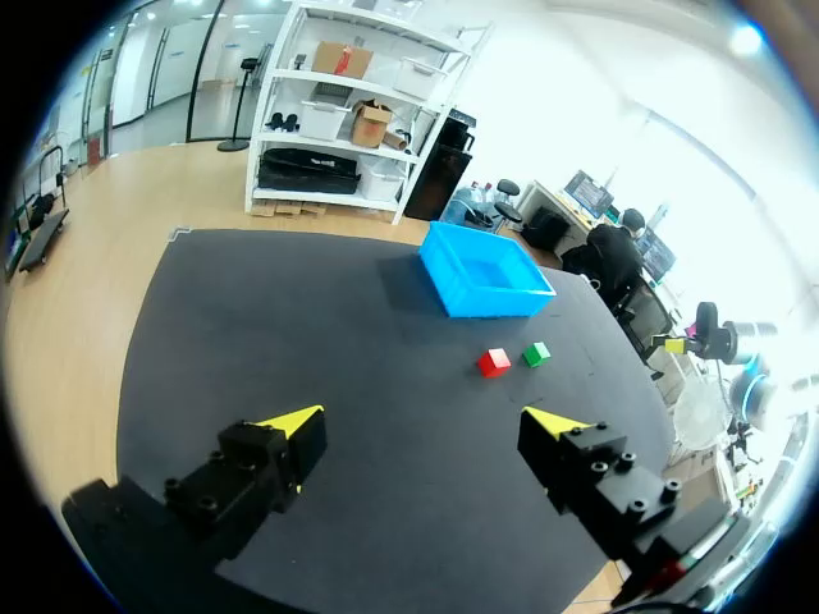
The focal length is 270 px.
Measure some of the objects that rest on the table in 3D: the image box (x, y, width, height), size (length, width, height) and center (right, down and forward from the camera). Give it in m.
red cube: [477, 348, 34, 29]; [0.037, 0.031, 0.028]; [0.116, 0.082, 0.361] m

